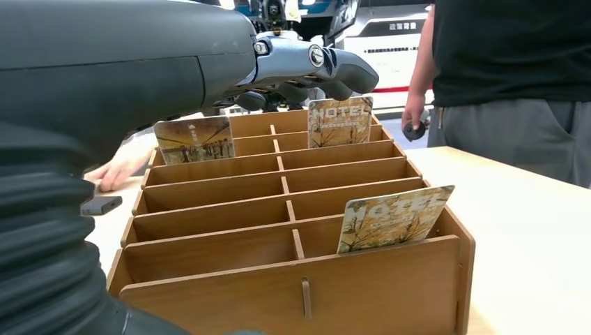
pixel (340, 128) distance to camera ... 7.2 in
